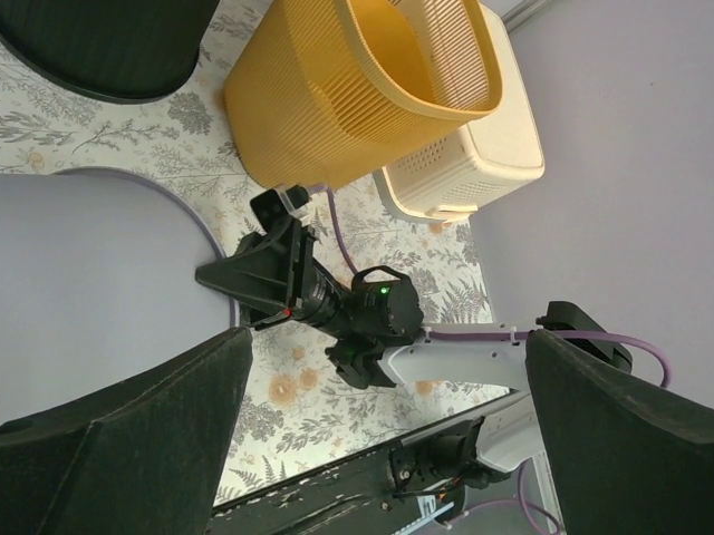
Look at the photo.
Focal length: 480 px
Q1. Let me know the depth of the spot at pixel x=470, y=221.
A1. 39.1 inches

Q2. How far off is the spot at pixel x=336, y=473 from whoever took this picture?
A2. 25.6 inches

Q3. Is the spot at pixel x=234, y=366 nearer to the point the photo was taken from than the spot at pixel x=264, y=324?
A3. Yes

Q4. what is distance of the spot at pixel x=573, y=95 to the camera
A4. 34.4 inches

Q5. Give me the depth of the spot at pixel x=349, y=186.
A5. 31.7 inches

